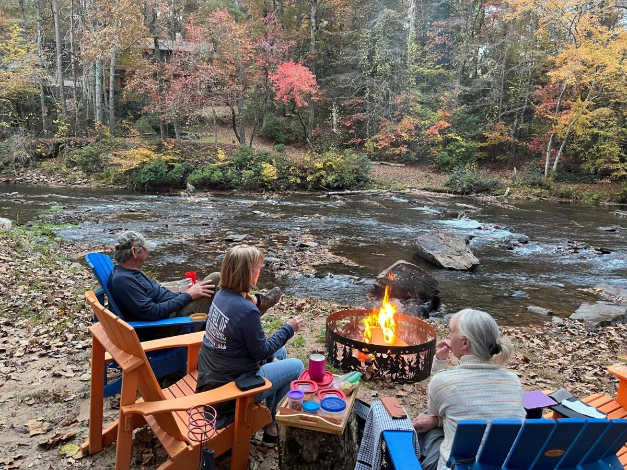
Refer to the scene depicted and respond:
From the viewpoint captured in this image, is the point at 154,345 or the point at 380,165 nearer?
the point at 154,345

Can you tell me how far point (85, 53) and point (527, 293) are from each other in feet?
78.2

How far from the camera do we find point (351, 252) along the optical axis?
1041 centimetres

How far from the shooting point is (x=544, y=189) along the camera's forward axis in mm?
23688

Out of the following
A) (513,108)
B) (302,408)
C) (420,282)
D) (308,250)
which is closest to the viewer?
(302,408)

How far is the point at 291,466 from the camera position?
2342 mm

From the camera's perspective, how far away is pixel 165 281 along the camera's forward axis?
7.61 metres

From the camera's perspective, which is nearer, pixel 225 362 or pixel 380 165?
pixel 225 362

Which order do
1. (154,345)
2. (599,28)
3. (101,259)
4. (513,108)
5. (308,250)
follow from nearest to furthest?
(154,345) < (101,259) < (308,250) < (599,28) < (513,108)

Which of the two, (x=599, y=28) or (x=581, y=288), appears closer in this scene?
(x=581, y=288)

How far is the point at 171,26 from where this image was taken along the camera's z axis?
2431cm

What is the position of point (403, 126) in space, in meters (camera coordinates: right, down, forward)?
(6.25, -7.56, 27.94)

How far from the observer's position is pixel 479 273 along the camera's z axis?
915 cm

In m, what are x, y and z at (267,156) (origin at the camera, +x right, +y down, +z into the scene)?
(-2.63, -4.47, 22.91)

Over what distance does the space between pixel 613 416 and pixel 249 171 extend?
67.2ft

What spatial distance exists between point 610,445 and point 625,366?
5.11 feet

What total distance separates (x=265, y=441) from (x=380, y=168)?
26.1 meters

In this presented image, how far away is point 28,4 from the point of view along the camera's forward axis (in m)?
29.6

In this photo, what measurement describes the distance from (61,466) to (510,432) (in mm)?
2723

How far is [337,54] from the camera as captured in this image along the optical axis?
101 feet

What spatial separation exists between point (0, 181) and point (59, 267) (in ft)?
59.3

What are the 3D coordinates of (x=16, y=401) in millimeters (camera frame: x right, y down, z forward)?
(-2455, 1380, 3330)

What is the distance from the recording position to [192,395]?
2328 millimetres
